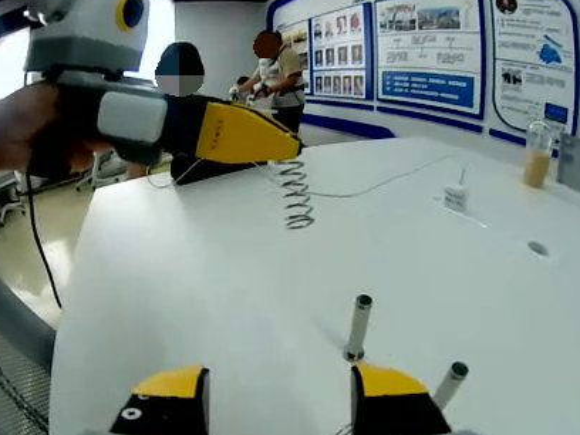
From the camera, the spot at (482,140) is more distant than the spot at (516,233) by 1.502 m.
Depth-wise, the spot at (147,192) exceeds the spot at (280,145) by 0.439 m.
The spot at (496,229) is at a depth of 0.392 m.
